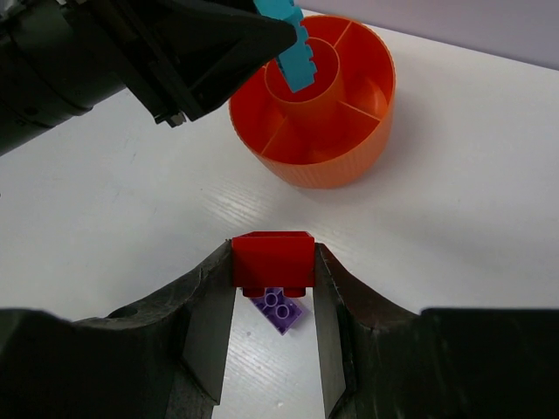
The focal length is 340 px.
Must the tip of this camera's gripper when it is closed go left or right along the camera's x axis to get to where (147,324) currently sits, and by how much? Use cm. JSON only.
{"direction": "left", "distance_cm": 2.0}

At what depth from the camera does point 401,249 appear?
33.8cm

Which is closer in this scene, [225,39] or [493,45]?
[225,39]

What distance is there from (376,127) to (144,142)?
0.315 meters

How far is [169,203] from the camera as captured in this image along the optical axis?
16.47 inches

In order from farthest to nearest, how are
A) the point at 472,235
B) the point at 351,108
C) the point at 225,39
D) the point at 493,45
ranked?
the point at 493,45 → the point at 472,235 → the point at 351,108 → the point at 225,39

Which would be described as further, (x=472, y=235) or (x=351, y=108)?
(x=472, y=235)

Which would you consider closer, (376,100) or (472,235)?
(472,235)

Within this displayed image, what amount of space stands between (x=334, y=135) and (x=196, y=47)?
0.585 ft

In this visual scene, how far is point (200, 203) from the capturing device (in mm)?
407

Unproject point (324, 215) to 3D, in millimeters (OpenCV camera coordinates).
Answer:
(40, 8, 366)

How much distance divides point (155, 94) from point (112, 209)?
0.981 feet

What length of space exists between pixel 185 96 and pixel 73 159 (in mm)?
372

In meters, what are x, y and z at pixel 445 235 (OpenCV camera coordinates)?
(0.153, 0.027, 0.331)

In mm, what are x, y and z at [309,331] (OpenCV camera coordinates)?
(23, 123, 341)

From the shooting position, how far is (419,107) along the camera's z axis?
367mm

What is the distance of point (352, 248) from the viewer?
0.350 m

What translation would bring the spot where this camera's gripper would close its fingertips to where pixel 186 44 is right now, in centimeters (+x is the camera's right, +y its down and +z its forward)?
(-4.8, -10.5, 3.3)

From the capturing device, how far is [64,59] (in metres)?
0.167

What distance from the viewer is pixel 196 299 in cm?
8.6

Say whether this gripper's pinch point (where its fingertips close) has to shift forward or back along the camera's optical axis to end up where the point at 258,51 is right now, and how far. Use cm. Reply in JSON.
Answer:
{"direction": "forward", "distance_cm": 6.0}

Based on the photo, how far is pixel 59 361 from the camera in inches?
1.57

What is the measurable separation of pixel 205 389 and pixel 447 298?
285 millimetres

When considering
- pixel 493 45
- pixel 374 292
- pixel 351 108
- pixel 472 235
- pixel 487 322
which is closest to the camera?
pixel 487 322

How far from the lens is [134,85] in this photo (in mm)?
180

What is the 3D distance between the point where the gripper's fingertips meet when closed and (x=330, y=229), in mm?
217

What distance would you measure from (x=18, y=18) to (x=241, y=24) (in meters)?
0.107
